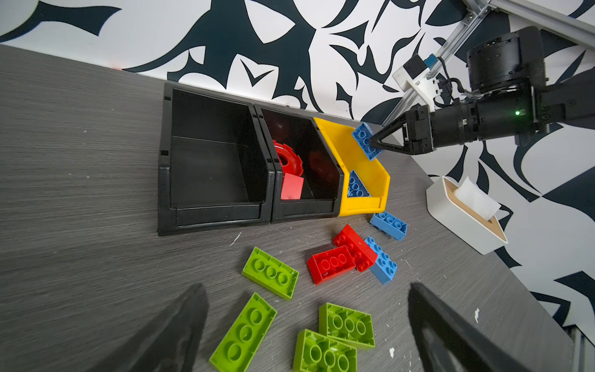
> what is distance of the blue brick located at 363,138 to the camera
39.7cm
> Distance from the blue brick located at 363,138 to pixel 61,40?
54.9cm
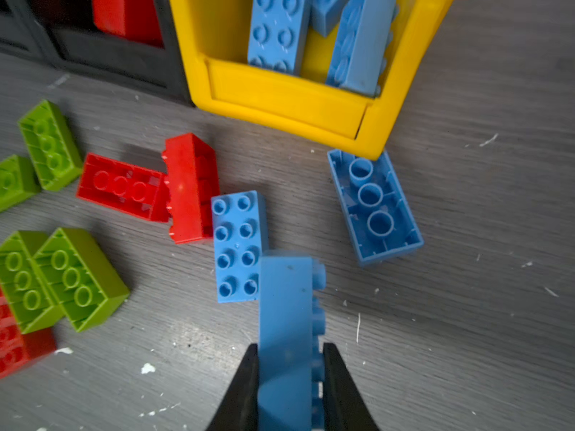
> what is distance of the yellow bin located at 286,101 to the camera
13.4cm
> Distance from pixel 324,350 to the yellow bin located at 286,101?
11.6cm
